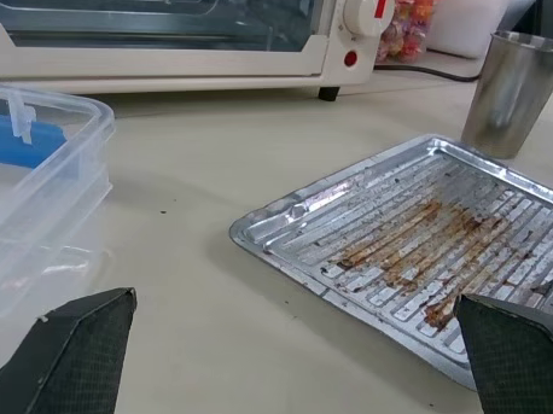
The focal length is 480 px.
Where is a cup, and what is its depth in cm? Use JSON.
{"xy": [511, 93], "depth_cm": 36.3}
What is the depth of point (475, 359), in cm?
9.6
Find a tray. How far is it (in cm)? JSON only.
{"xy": [425, 239], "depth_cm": 26.3}
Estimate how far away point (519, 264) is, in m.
0.254
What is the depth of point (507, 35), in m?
0.373
